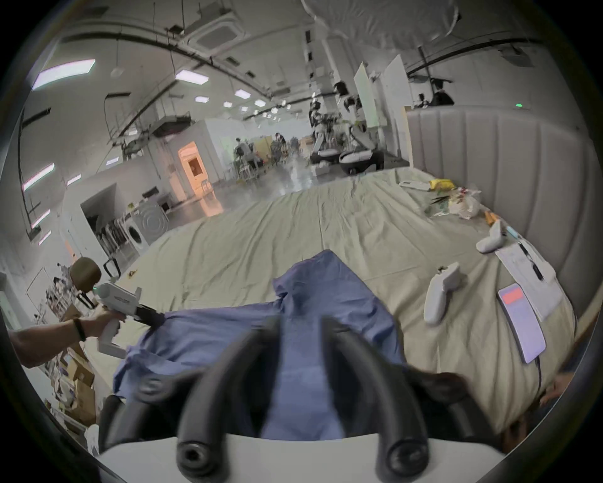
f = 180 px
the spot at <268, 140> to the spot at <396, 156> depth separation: 10 ft
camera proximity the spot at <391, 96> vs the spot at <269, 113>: The spot at <391, 96>
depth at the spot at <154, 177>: 18 ft
